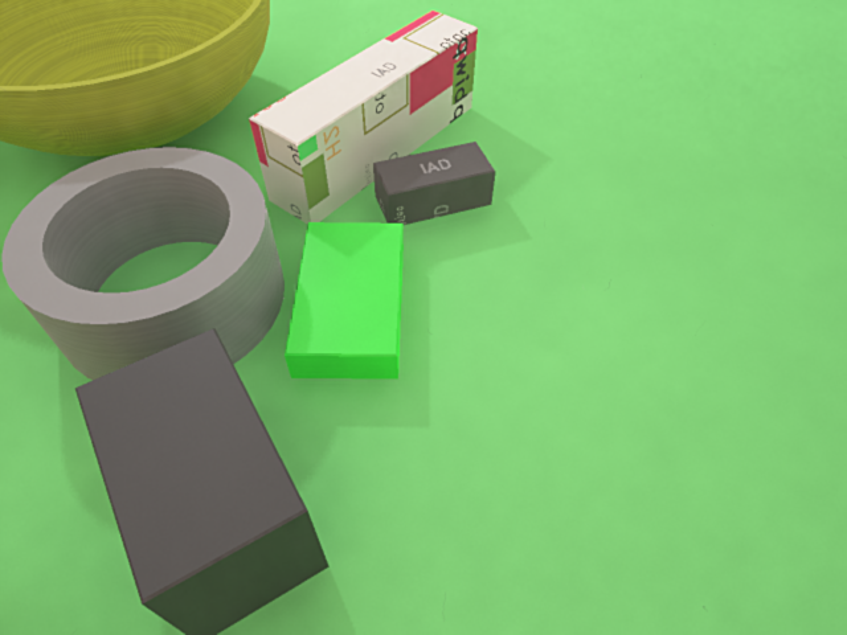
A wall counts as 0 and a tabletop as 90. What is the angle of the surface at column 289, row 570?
~0°.
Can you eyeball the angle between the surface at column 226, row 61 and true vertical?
~9°.
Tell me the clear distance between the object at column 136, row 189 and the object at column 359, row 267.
~10 mm.
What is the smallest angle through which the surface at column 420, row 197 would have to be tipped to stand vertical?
~0°.
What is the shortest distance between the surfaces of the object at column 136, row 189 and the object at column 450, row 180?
~61 mm.
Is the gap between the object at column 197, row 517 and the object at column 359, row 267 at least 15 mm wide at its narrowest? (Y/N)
Y.
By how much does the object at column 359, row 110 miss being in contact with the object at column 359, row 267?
~15 mm.
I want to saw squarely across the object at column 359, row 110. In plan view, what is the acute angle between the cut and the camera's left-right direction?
~38°.
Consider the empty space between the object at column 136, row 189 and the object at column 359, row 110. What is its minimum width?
~23 mm.
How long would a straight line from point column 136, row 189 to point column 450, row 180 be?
~152 mm.
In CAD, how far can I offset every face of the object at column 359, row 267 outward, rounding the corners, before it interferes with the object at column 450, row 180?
~14 mm.
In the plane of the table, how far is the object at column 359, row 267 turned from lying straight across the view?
~90°.
